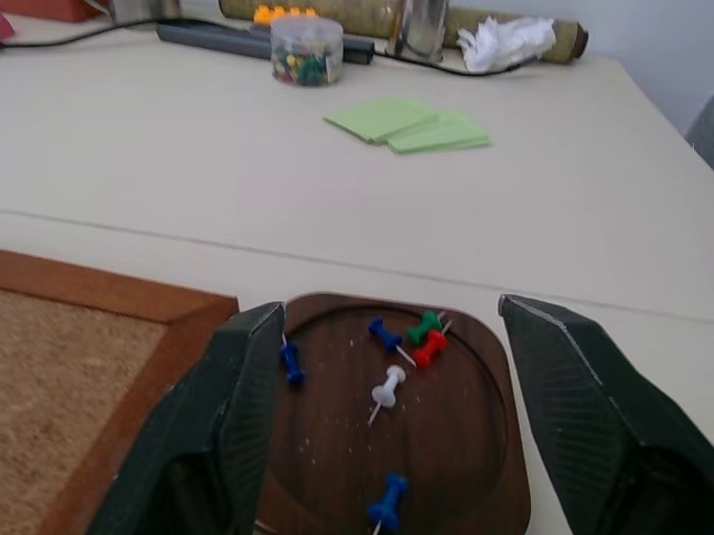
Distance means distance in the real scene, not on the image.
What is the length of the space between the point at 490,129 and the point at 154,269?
29.1cm

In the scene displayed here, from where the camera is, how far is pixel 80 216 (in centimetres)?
22.0

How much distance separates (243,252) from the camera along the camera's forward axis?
21.2 centimetres

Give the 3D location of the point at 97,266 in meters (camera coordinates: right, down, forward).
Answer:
(-0.110, -0.001, 0.189)

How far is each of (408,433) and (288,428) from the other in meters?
0.039

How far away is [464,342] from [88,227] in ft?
0.607

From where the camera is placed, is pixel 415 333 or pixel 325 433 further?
pixel 415 333

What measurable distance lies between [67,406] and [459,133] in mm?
316

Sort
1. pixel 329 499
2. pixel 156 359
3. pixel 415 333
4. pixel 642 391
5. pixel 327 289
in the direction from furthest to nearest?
pixel 327 289, pixel 415 333, pixel 156 359, pixel 329 499, pixel 642 391

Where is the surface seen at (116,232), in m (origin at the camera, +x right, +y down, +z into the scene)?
(-0.114, -0.017, 0.212)

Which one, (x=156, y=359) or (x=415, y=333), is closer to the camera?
(x=156, y=359)

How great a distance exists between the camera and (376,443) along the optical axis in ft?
0.459

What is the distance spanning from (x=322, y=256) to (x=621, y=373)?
0.162 metres

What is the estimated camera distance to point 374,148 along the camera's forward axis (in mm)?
319

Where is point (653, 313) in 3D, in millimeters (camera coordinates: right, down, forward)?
(146, 22, 210)

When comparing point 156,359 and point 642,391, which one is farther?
point 156,359

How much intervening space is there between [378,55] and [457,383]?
43.4cm

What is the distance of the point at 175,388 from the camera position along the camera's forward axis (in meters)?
0.067

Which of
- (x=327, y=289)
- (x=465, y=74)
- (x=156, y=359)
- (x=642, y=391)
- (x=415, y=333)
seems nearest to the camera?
(x=642, y=391)

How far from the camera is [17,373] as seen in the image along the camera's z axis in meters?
0.141

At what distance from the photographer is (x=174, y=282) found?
0.188 meters

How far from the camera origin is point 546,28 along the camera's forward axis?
0.492m

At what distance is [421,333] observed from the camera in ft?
0.556
